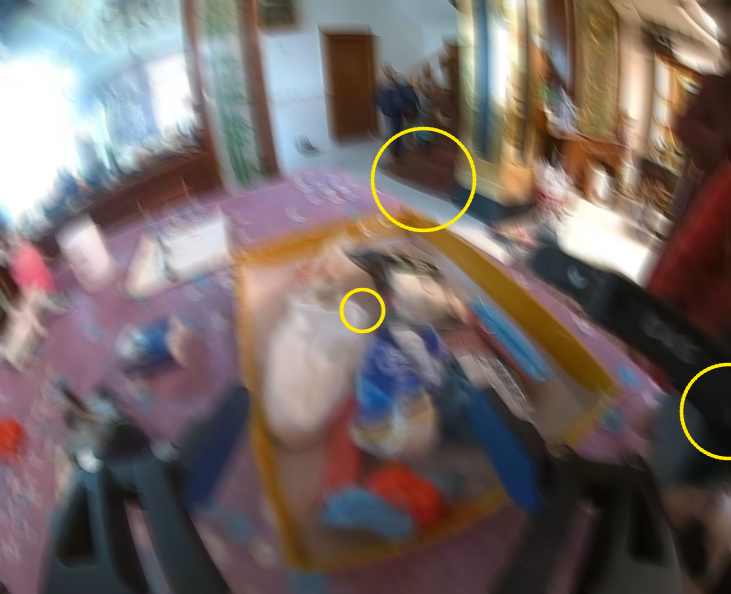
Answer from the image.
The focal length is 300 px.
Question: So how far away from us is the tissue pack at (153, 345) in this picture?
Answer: Roughly 23.7 cm.

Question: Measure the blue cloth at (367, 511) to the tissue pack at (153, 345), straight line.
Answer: 24.9 cm

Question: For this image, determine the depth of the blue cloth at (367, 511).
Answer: 11.3 cm from the camera.

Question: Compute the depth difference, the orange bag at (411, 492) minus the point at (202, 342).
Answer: I'd say -14.8 cm.

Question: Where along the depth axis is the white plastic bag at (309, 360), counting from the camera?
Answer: Somewhere near 19.4 cm.

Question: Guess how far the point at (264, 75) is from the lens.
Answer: Depth: 93.2 cm.

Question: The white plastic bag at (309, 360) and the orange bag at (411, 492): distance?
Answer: approx 10.7 cm

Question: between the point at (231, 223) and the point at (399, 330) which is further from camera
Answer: The point at (231, 223), by depth.

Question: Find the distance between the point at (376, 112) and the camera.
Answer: Close to 448.5 cm.

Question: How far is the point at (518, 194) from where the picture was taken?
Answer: Around 194.3 cm.

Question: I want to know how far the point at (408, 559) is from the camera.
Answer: Approximately 12.3 cm.

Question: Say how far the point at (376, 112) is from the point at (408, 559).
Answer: Estimated: 549.4 cm.

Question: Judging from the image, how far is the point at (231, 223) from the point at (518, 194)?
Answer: It comes to 209.9 cm.

